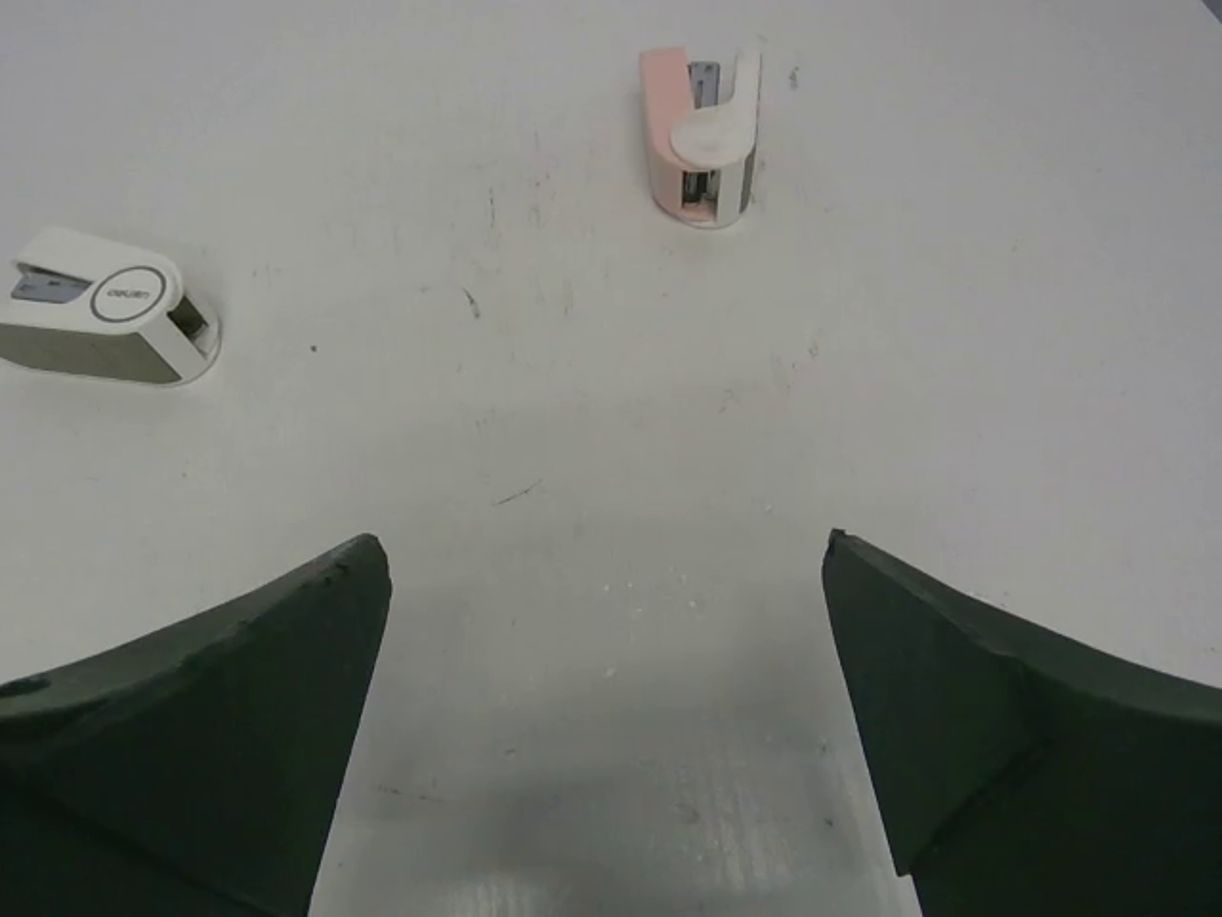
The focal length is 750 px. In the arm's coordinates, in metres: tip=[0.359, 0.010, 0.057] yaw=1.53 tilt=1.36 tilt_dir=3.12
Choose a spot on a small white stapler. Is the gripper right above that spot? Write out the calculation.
Small white stapler: pixel (96, 306)
Spot straight below the gripper: (618, 611)
Gap right in the image: about -0.145 m
Gap up in the image: about 0.079 m
Image right, in the arm's axes = (cos(yaw), sin(yaw)) = (cos(1.53), sin(1.53)) = (0.041, 0.999)
Image up, in the arm's axes = (-sin(yaw), cos(yaw)) = (-0.999, 0.041)
Move = gap right * image right + gap up * image up = -0.145 * (0.041, 0.999) + 0.079 * (-0.999, 0.041) = (-0.085, -0.142) m
Goal = tip + move = (0.359, 0.010) + (-0.085, -0.142) = (0.274, -0.132) m
Length of the move = sqrt((-0.085)^2 + (-0.142)^2) = 0.165 m
Lined up (within 0.02 m)? 0.165 >= 0.02, so no
